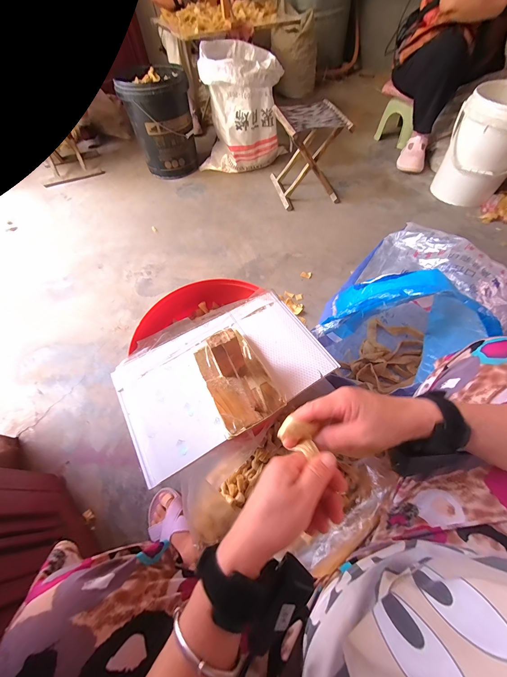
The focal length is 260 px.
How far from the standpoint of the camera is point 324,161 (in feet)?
4.760

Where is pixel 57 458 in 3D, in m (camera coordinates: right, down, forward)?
(-0.519, 0.317, 0.682)

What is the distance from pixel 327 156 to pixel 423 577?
173.7 cm

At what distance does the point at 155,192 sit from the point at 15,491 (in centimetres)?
133.0

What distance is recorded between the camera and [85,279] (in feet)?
3.424

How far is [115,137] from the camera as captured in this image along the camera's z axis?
5.431 feet

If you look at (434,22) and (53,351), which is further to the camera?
(434,22)

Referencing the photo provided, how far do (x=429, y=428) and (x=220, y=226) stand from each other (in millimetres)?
1129

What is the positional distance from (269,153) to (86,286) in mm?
1098

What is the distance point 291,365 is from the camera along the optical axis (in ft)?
1.326

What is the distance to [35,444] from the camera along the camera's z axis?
70.1 cm

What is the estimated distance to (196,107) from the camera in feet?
5.471

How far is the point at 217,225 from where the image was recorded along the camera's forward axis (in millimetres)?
1164

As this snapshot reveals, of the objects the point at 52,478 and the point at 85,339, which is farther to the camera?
the point at 85,339

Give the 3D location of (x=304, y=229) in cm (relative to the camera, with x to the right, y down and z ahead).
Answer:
(21.9, -47.3, 111.7)

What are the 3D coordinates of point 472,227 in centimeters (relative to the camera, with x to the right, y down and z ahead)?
(90.6, -46.0, 106.9)

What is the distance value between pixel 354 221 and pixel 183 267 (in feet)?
2.581

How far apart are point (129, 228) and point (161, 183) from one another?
36.3 centimetres

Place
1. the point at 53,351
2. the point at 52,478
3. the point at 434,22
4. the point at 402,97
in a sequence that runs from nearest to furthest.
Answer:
the point at 52,478 < the point at 53,351 < the point at 434,22 < the point at 402,97

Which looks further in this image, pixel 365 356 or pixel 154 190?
pixel 154 190

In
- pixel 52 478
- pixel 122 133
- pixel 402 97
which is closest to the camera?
pixel 52 478

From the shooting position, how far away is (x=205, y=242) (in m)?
1.106

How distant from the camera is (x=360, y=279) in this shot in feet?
3.058
